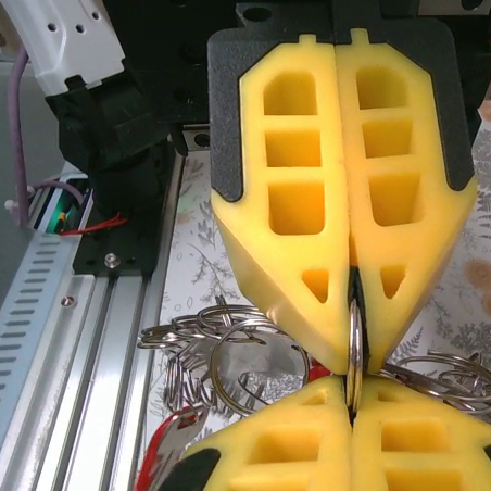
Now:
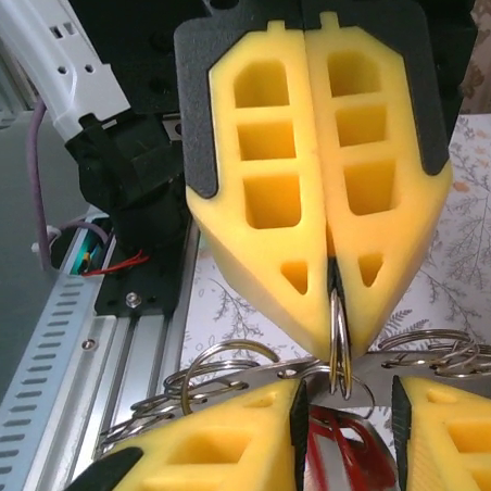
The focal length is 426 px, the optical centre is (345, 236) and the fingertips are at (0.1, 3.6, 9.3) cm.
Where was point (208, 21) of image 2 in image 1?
[241, 31]
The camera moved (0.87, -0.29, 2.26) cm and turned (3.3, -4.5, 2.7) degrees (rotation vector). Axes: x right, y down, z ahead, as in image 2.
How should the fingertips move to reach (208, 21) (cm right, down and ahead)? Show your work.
Match in image 1: (241, 31)
Lens distortion: small
Without the rotation = (241, 31) rotated by (-3.3, 4.5, -2.7) degrees = (269, 68)
Shift in x = 269 - 208 = 61 px
Pixels from centre = 269 - 345 = -76 px
Depth = (focal length × move right - pixels from centre × move ahead) / shift = (426 × 0.87 - (-76) × 2.26) / 61 = (370.62 - (-171.76)) / 61 = 542.38 / 61 = 8.9 cm
Right of the camera = (x - centre x) × depth / focal length = (208 - 345) × 8.9 / 426 = -2.9 cm
Down from the camera = (y - centre y) × depth / focal length = (21 - 236) × 8.9 / 426 = -4.5 cm
Offset = (right, down, depth) - fingertips = (-2.9, -4.5, 8.9) - (0.1, 3.6, 9.3) = (-3.0, -8.1, -0.4) cm
Would closing now pinch that exact spot? no
